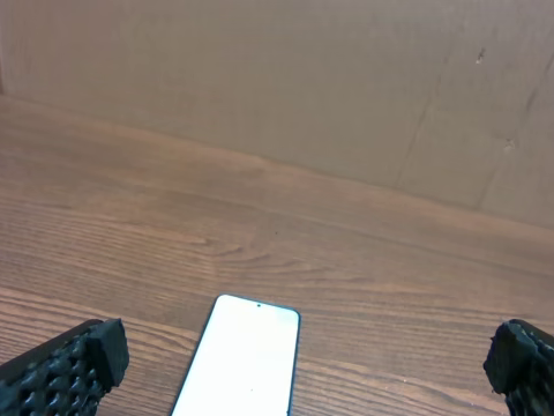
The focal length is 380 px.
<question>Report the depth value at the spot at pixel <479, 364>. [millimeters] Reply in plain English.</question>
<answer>325 millimeters.</answer>
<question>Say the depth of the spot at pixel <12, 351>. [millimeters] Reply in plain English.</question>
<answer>260 millimeters from the camera.</answer>
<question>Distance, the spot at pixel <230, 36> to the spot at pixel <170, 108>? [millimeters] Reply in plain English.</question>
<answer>I get 147 millimeters.</answer>
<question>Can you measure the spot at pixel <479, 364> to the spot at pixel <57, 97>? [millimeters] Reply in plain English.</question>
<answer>Best guess: 684 millimeters.</answer>
